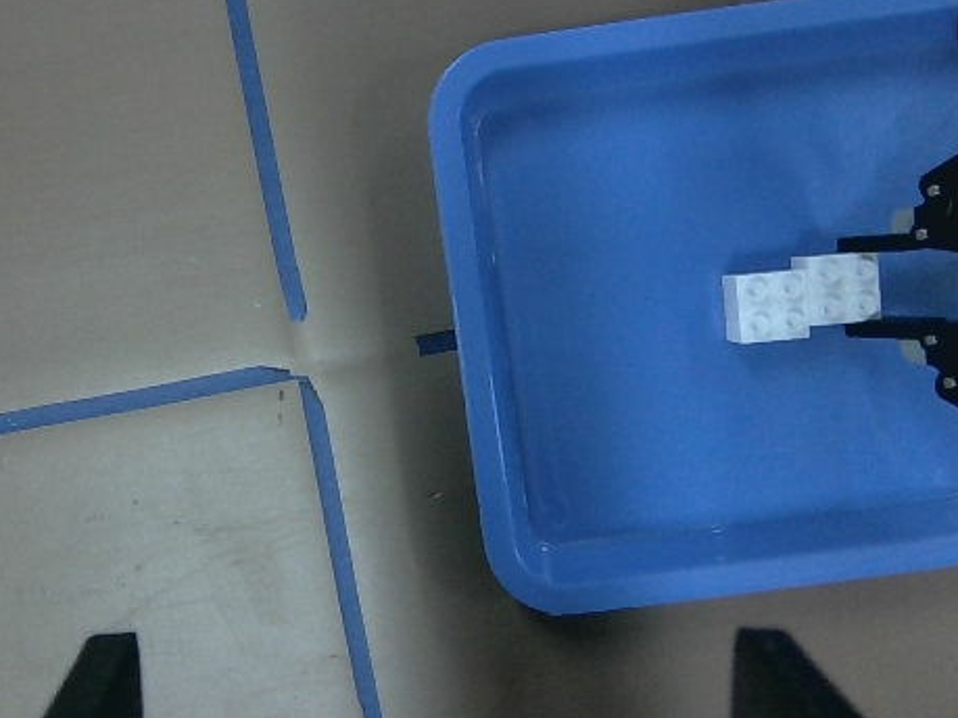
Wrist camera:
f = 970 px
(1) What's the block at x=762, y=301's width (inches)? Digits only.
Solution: 1.4
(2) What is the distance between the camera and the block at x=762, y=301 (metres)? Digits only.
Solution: 0.448
